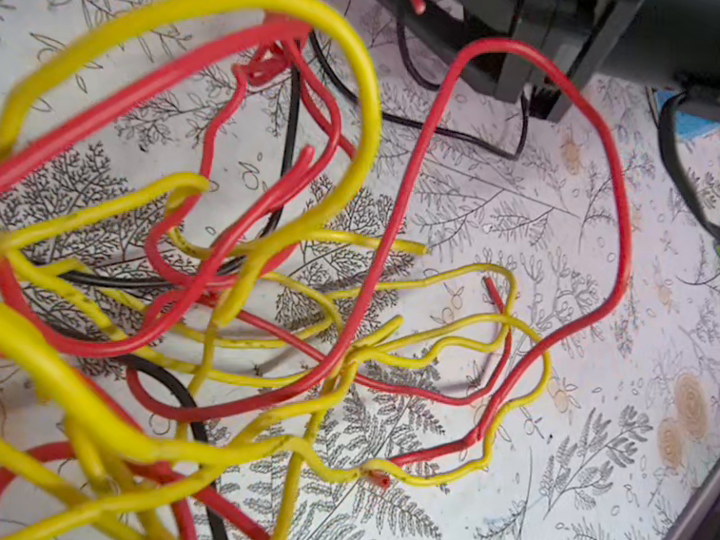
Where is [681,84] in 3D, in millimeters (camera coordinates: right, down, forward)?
(96, -51, 193)

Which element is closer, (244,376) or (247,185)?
(244,376)

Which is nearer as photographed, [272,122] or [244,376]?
[244,376]

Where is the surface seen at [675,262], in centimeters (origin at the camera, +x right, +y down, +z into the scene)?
(20.7, -0.2, 41.3)

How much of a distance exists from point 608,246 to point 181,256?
0.839 ft

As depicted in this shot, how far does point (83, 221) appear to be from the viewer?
0.587 feet

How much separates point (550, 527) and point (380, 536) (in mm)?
98

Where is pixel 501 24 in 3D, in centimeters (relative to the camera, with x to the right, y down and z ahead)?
(3.9, -6.2, 18.0)

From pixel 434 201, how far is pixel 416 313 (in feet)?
0.167

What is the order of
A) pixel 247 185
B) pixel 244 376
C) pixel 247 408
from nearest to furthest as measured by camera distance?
pixel 247 408 → pixel 244 376 → pixel 247 185

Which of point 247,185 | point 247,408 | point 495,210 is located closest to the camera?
point 247,408

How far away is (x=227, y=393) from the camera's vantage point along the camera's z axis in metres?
0.194

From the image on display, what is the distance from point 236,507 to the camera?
182 millimetres

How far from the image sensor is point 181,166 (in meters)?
0.205

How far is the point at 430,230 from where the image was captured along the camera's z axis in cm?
27.1

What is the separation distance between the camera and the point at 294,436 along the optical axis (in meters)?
0.185

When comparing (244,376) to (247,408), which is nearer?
(247,408)

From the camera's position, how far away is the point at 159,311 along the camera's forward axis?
18.3cm

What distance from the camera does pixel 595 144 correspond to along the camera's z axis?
382mm

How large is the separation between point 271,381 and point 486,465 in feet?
0.344

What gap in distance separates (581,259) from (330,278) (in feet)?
0.555

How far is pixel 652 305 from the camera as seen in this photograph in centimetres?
38.0

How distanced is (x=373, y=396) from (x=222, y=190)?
8.5cm
